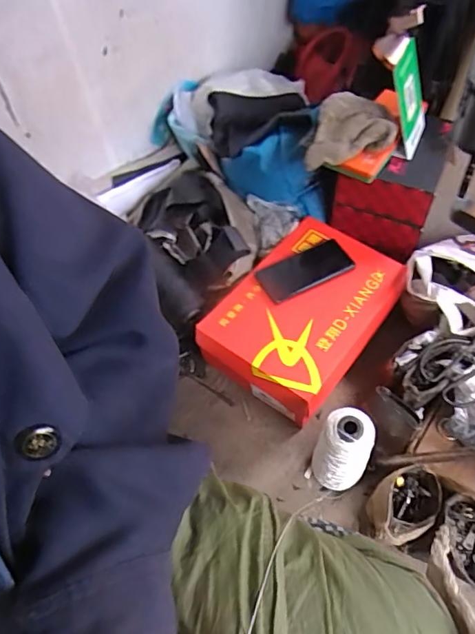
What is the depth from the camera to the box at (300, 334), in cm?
81.8
